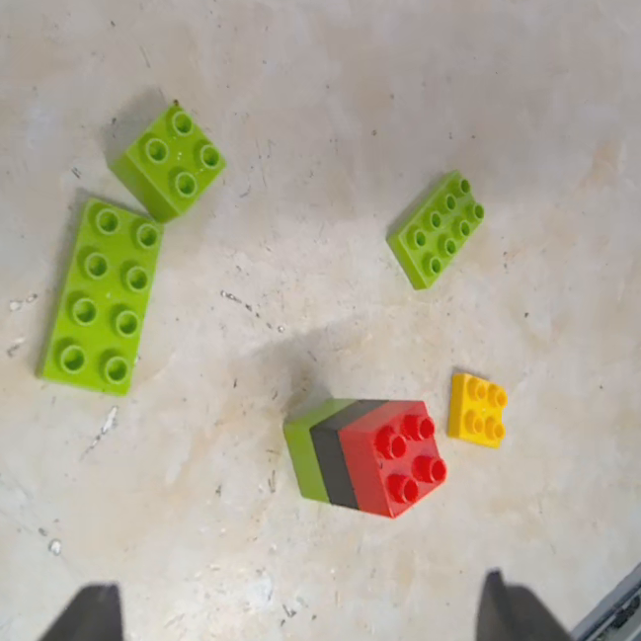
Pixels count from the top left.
**If the robot exchanged the positions of the long lime green brick at x=443, y=225 and the small lime green lego brick at x=167, y=167, would the small lime green lego brick at x=167, y=167 appear on the left or right of the long lime green brick at x=443, y=225?**
right

**Suppose the long lime green brick at x=443, y=225 is centered in the frame; which way should the camera turn to center the small lime green lego brick at x=167, y=167 instead, left or right?**
left

